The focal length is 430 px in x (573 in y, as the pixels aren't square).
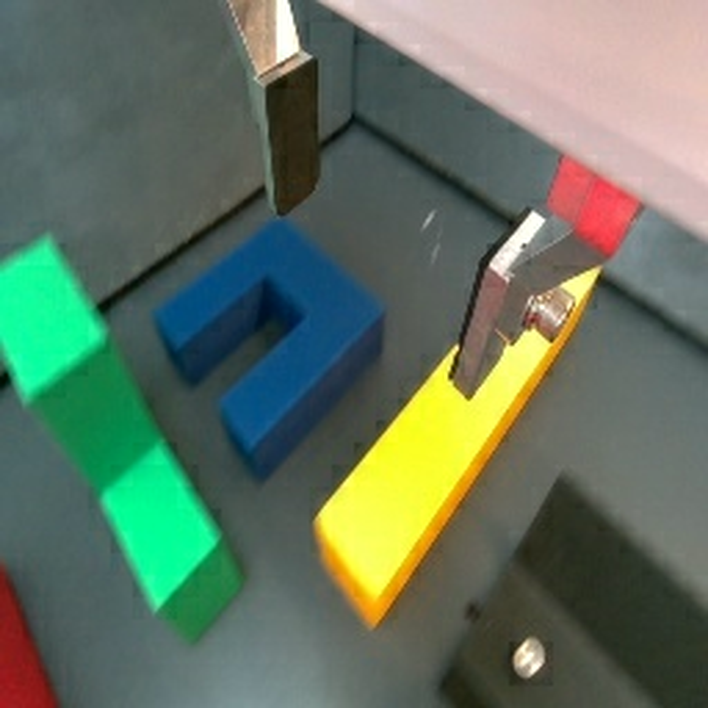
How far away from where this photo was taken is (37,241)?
0.277 m

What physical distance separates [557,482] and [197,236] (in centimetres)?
27.9

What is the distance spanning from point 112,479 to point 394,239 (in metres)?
0.227

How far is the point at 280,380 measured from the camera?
0.233 meters

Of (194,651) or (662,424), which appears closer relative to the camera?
(194,651)

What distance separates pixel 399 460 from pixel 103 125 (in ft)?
0.866

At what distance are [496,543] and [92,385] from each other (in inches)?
7.55

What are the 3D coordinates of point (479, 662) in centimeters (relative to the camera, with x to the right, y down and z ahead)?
(5.8, 10.0, 18.7)

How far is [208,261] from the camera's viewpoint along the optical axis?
0.325m

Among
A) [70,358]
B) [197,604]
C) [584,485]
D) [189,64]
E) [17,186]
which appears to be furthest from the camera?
[189,64]

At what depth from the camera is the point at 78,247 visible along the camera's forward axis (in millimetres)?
289

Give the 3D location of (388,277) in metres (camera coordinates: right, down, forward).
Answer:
(0.031, -0.043, 0.312)

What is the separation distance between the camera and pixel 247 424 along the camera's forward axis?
8.66 inches

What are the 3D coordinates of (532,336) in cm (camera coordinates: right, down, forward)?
(10.2, -0.9, 23.6)

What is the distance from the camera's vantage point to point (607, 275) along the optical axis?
0.299m

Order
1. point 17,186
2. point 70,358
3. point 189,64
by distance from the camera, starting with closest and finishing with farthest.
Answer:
1. point 70,358
2. point 17,186
3. point 189,64

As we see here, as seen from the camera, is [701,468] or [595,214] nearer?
[595,214]

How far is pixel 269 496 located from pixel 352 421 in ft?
0.188

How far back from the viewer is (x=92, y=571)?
216 mm

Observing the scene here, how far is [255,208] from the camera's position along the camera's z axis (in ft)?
1.157

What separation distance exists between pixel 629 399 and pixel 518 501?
9.2cm

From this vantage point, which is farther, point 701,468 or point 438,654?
point 701,468

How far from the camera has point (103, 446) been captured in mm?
177
